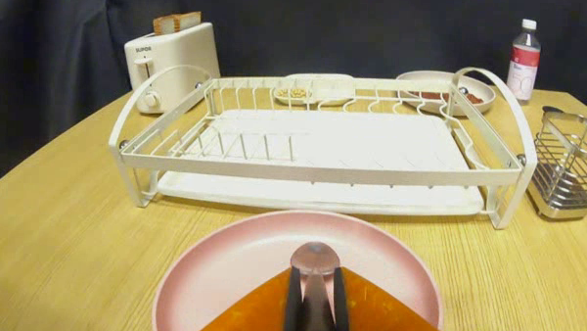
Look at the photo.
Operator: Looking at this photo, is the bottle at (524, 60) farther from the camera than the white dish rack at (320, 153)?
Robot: Yes
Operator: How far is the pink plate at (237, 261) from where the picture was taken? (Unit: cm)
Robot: Approximately 25.2 cm
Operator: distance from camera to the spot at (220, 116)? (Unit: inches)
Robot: Approximately 19.6 in
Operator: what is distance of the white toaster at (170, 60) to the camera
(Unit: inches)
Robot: Approximately 19.3 in
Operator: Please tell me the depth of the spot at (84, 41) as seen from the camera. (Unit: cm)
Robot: Approximately 74.0 cm
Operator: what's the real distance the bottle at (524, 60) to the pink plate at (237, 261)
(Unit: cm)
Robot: Approximately 60.7 cm
